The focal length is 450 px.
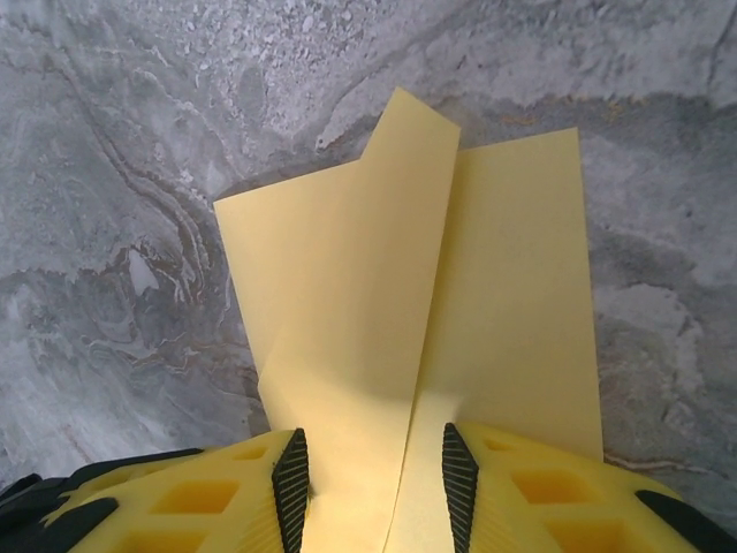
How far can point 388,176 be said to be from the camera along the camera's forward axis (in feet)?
0.288

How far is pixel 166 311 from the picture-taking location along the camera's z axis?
166 millimetres

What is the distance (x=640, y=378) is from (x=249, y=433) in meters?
0.122

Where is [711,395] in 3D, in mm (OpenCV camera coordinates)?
(49, 17, 64)

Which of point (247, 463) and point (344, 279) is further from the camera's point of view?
point (344, 279)

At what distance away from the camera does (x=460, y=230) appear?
0.081m

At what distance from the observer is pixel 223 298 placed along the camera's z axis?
0.454ft

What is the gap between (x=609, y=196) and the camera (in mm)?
65

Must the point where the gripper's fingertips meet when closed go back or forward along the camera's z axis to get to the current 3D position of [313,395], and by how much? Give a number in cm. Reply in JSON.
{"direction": "forward", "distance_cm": 2.7}

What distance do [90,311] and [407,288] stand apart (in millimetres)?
193

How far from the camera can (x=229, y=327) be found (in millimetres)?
141

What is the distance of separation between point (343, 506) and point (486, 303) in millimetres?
78

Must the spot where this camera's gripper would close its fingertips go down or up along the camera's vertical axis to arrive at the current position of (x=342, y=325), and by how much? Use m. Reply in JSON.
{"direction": "up", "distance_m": 0.024}

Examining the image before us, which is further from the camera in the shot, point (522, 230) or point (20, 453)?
point (20, 453)

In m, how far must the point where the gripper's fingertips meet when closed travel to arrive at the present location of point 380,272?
0.036

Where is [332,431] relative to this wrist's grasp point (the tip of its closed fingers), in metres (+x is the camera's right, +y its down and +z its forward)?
(-0.011, 0.006, 0.026)

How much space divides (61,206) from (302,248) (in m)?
0.162

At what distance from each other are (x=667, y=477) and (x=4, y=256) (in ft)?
1.226

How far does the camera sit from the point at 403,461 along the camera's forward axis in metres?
0.107

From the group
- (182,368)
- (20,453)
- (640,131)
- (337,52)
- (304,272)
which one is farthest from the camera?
(20,453)

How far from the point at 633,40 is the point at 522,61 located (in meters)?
0.015

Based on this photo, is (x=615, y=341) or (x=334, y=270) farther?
(x=334, y=270)

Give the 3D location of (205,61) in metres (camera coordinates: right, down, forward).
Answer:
(-0.042, -0.055, 0.115)

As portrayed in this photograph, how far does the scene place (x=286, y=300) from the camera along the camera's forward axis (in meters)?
0.117

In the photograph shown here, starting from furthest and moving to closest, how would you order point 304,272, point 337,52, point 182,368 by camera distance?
point 182,368, point 304,272, point 337,52

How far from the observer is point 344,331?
0.106 meters

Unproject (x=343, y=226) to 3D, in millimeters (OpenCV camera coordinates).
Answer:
(-6, -11, 98)
